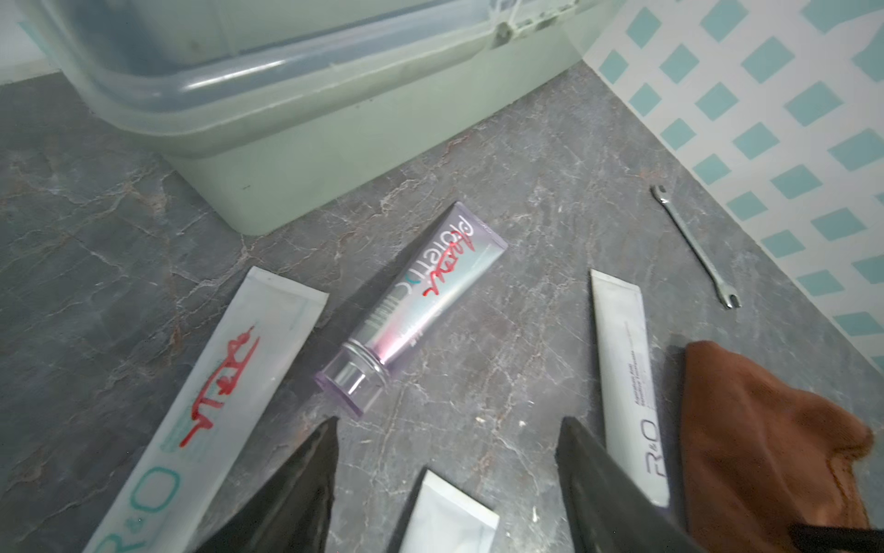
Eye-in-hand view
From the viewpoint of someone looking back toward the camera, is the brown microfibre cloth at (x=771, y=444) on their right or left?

left

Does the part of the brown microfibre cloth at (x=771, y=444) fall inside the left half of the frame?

no

